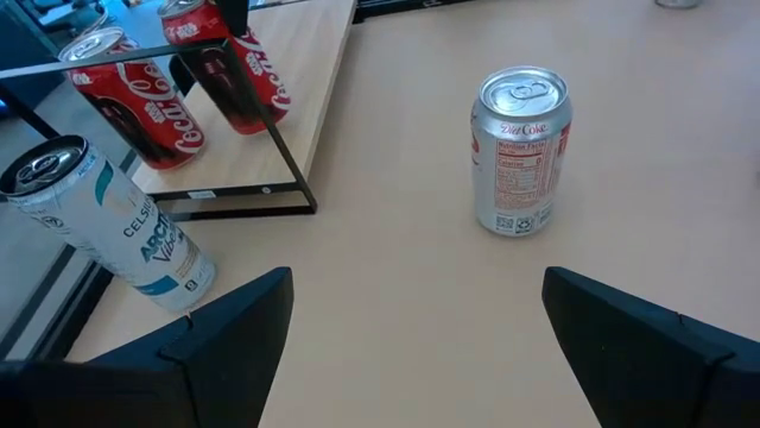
The true width of the white can at [520, 118] is 6.0 cm.
The physical length of the white can at [520, 118] comes to roughly 12.6 cm.
The white can at [520, 118] and the red can at [127, 89] are 32.2 cm apart.
In this photo, of the white can at [520, 118] and the red can at [127, 89], the more distant one is the red can.
